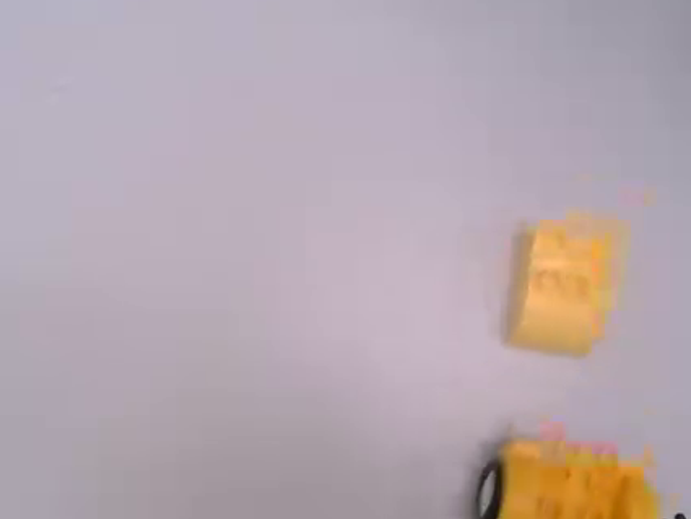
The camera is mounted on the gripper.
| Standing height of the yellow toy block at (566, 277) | 2.2 cm. |
